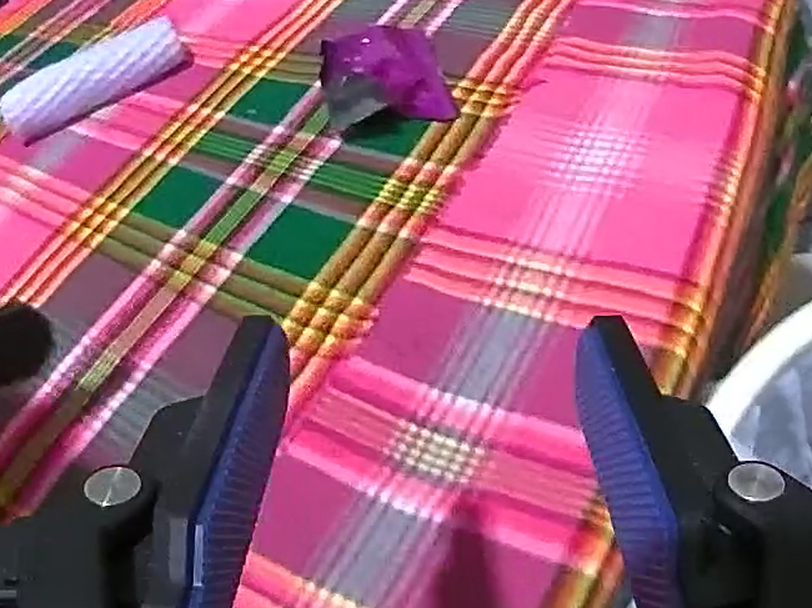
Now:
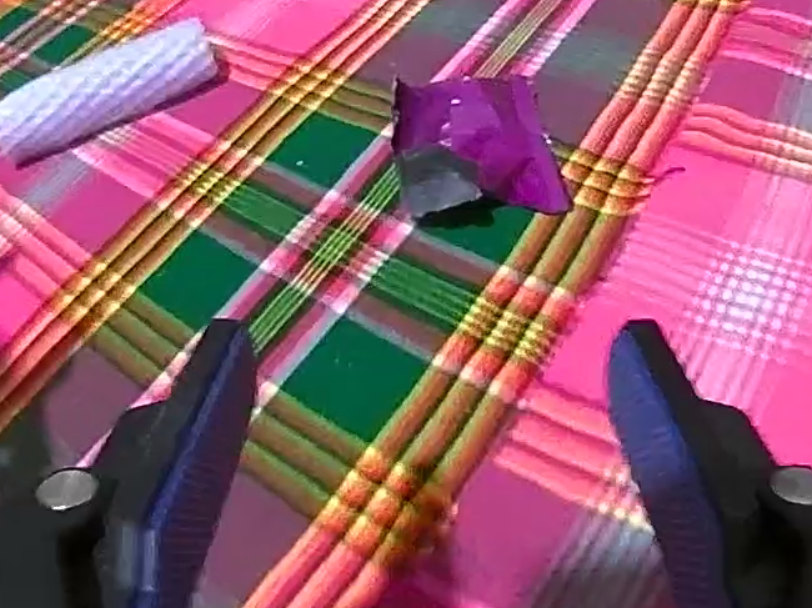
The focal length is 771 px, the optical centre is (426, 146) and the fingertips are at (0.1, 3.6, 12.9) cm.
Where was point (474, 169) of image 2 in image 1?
[380, 89]
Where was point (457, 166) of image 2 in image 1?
[370, 92]
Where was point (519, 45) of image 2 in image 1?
[421, 15]
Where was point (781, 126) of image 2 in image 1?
[625, 47]
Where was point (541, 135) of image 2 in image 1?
[434, 68]
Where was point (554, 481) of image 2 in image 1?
[447, 287]
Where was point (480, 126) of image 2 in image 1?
[383, 56]
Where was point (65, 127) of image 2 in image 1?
[64, 107]
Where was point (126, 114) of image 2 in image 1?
[113, 94]
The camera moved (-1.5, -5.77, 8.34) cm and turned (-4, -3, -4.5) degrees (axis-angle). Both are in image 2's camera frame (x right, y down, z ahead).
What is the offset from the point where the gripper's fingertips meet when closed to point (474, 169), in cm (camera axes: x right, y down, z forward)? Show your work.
Same point in image 1: (380, 89)
Lens distortion: small
Without the rotation = (380, 89) rotated by (4, 3, 4.5) degrees = (427, 33)
Shift in y = 33 - 169 = -136 px
Pixels from centre = 33 - 146 = -113 px
Depth = (focal length * move down - pixels from centre * move ahead) / shift = (771 * (-5.77) - (-113) * 8.34) / (-136) = (-4448.67 - (-942.42)) / (-136) = -3506.25 / (-136) = 25.8 cm
Right of the camera = (x - centre x) * depth / focal length = (474 - 426) * 25.8 / 771 = 1.6 cm
Down from the camera = (y - centre y) * depth / focal length = (169 - 146) * 25.8 / 771 = 0.8 cm
Offset = (right, down, depth) - fingertips = (1.6, 0.8, 25.8) - (0.1, 3.6, 12.9) = (1.5, -2.8, 12.9) cm
Between the fingers? no
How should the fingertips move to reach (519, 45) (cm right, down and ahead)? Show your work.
Same point in image 1: (421, 15)
Lens distortion: small
Without the rotation = (421, 15) rotated by (4, 3, 4.5) degrees = (474, -40)
Shift in y = -40 - 45 = -85 px
Pixels from centre = -40 - 146 = -186 px
Depth = (focal length * move down - pixels from centre * move ahead) / shift = (771 * (-5.77) - (-186) * 8.34) / (-85) = (-4448.67 - (-1551.24)) / (-85) = -2897.43 / (-85) = 34.1 cm
Right of the camera = (x - centre x) * depth / focal length = (519 - 426) * 34.1 / 771 = 4.1 cm
Down from the camera = (y - centre y) * depth / focal length = (45 - 146) * 34.1 / 771 = -4.5 cm
Offset = (right, down, depth) - fingertips = (4.1, -4.5, 34.1) - (0.1, 3.6, 12.9) = (4.0, -8.1, 21.2) cm
Between the fingers? no
